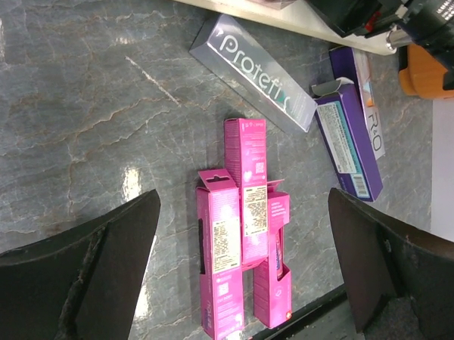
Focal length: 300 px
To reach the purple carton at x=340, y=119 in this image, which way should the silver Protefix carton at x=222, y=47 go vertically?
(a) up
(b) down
(b) down
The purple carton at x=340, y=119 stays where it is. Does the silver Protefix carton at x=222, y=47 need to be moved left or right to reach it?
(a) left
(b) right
(b) right
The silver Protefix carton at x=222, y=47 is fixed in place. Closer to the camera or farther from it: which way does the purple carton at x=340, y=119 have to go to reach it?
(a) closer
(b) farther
(a) closer
